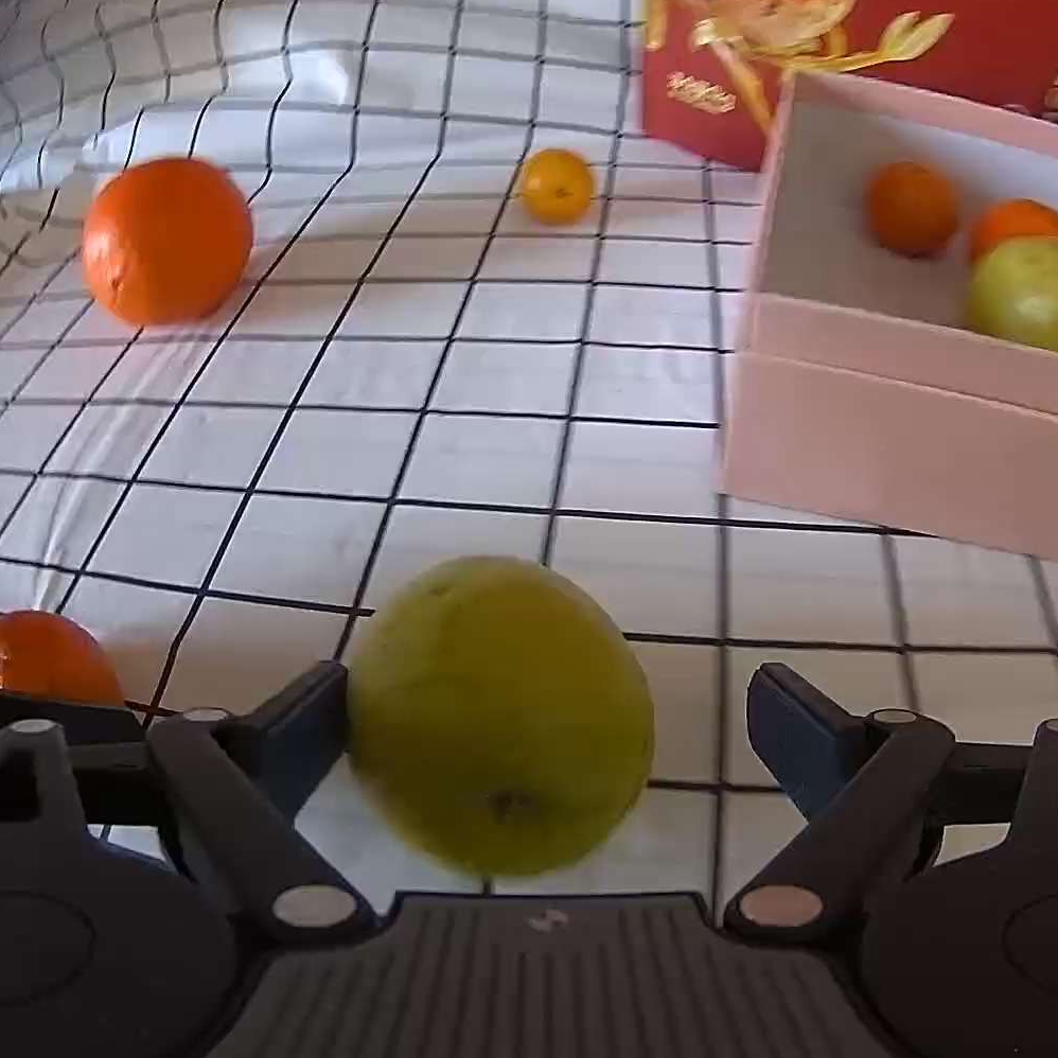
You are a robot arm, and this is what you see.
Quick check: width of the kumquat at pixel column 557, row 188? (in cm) 3.4 centimeters.
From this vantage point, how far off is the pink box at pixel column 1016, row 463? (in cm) 18.1 centimeters.
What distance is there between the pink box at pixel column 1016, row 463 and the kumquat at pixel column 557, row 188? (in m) 0.220 meters.
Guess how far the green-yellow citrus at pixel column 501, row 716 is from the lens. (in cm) 9.8 centimeters.
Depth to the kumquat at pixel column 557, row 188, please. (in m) 0.322 meters.
